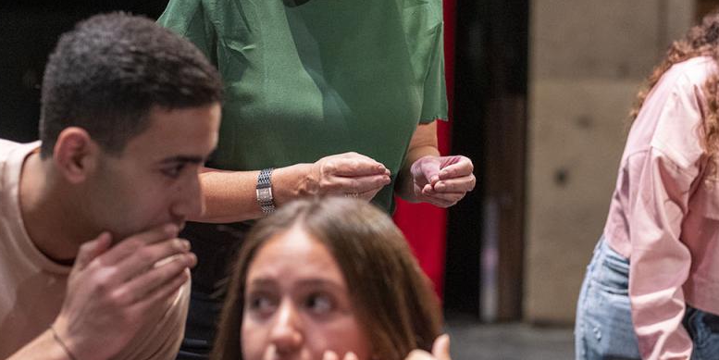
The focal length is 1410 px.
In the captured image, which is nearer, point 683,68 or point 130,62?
point 130,62

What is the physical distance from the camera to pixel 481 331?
6.24 meters

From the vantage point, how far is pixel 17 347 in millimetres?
1873

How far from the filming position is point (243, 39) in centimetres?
231

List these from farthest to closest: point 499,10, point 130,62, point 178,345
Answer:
point 499,10, point 178,345, point 130,62

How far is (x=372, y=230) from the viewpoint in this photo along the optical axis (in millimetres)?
1709

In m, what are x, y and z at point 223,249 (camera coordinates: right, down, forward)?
(-0.22, 0.11, 2.33)

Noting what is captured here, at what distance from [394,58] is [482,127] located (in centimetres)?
407

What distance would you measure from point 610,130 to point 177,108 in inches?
186

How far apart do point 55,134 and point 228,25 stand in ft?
1.96

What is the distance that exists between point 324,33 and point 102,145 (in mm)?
702

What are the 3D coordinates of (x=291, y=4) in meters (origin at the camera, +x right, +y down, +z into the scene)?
(-0.11, -0.29, 2.34)

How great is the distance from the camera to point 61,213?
1821 millimetres

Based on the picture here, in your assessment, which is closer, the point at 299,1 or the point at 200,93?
the point at 200,93

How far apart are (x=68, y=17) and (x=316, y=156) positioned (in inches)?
164

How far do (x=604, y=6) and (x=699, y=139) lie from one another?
383cm

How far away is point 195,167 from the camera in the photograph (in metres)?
1.74

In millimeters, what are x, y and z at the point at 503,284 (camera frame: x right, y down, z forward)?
(653, 473, 6395)

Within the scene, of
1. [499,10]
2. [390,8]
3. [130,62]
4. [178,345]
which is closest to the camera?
[130,62]

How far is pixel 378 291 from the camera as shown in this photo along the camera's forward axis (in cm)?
168

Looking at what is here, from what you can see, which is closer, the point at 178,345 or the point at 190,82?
the point at 190,82

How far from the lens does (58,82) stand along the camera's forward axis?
1.74 m

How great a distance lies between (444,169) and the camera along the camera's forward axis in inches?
88.6
